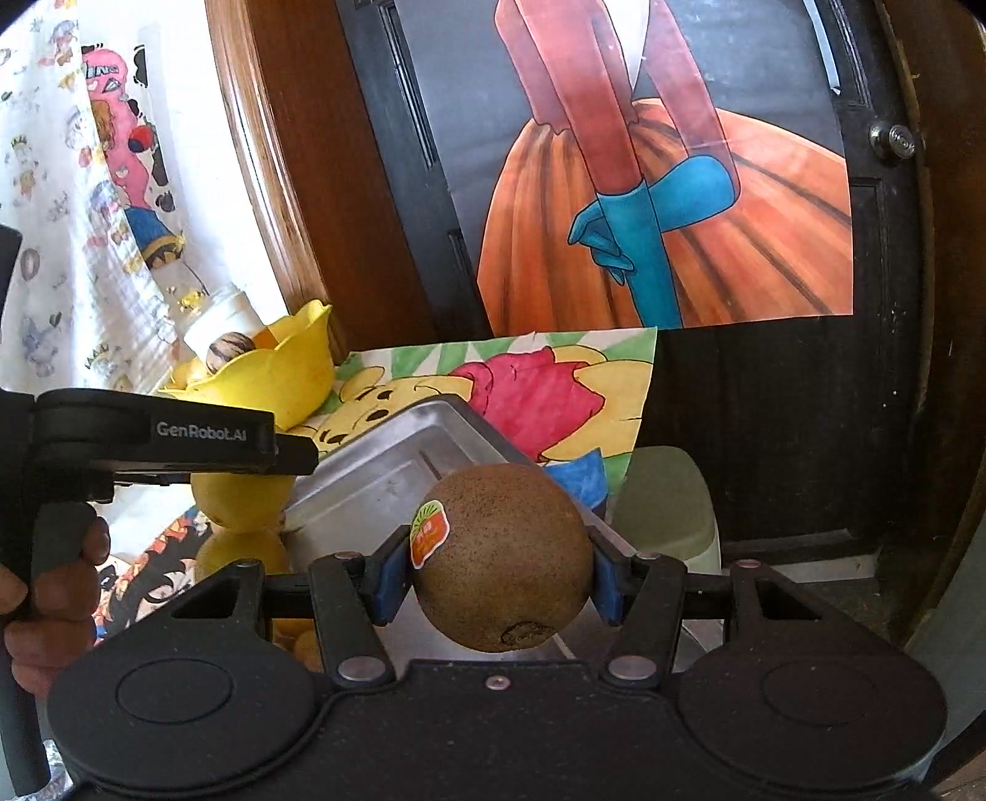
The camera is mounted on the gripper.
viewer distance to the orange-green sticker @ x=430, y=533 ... 11.7 centimetres
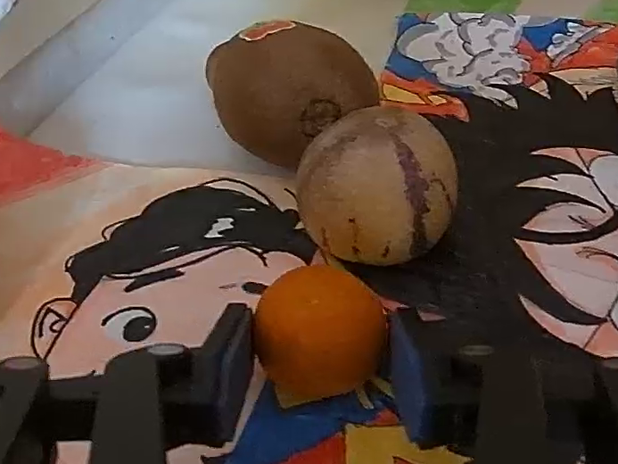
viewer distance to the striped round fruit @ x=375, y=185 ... 17.7 centimetres
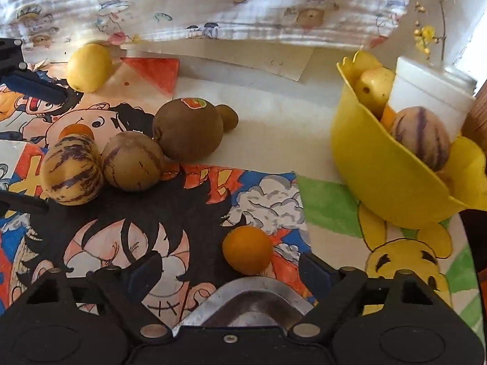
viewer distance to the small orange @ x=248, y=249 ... 16.8 centimetres
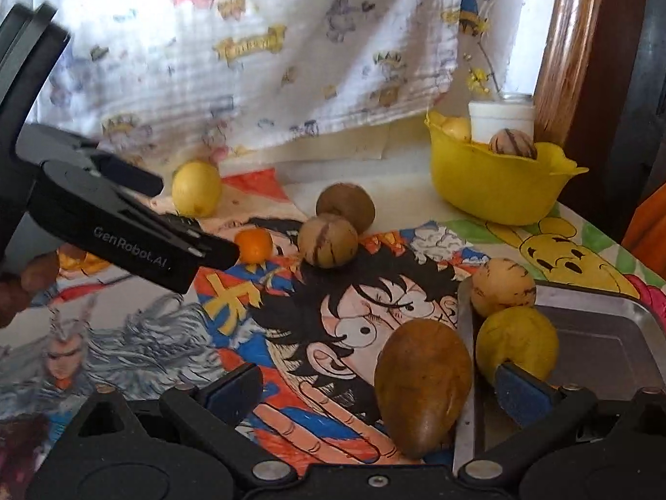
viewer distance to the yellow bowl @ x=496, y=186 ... 37.7 centimetres
